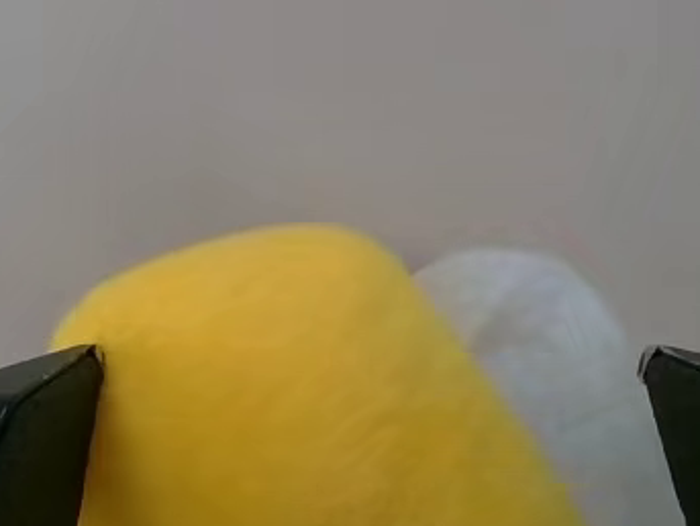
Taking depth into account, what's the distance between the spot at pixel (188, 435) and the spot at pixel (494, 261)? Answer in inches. 2.6 in
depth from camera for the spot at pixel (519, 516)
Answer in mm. 93 mm
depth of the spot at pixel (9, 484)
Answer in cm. 6.9 cm
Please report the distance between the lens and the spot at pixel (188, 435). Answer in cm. 9.1 cm
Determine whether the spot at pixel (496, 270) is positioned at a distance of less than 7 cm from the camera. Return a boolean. false
